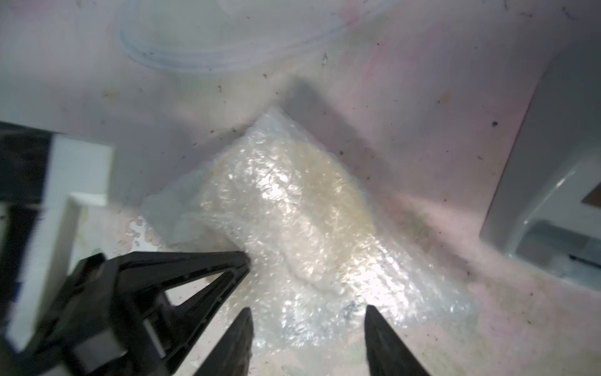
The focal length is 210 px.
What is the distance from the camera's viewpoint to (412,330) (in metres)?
0.164

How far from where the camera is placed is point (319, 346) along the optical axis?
188mm

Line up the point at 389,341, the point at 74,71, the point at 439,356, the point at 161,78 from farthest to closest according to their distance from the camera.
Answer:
the point at 74,71
the point at 161,78
the point at 439,356
the point at 389,341

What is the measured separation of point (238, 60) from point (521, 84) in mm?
195

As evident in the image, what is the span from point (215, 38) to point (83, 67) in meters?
0.161

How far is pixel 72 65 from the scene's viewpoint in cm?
22.2

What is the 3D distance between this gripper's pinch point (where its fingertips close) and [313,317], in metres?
0.083

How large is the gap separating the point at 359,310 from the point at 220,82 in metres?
0.206

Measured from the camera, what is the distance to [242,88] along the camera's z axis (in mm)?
175

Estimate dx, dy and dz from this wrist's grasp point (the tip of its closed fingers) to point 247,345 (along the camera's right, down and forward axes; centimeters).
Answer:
(-2.2, 0.7, -1.1)

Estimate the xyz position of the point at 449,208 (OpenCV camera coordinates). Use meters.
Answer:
(0.103, 0.011, 0.146)

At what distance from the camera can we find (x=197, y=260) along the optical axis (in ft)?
0.440

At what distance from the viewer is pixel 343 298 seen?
161 mm

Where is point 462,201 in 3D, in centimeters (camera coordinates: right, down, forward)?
(11.1, 0.7, 14.4)

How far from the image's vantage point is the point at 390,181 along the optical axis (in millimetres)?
154

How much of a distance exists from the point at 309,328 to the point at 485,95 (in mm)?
196

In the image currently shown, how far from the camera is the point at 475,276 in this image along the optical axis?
0.148m

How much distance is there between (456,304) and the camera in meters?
0.152

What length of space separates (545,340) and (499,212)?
0.088 m

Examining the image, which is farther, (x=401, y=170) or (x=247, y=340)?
(x=401, y=170)

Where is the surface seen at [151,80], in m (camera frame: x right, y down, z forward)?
(-0.140, -0.098, 0.198)

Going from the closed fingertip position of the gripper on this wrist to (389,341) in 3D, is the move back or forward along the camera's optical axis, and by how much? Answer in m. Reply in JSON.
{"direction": "back", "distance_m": 0.025}

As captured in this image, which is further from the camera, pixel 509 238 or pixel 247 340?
pixel 509 238

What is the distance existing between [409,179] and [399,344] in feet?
0.355

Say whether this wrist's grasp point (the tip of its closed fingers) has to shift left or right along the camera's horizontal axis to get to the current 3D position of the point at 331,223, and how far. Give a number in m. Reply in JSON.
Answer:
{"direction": "right", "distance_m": 0.022}

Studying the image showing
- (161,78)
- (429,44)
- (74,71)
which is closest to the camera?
(429,44)

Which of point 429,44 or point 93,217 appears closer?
point 429,44
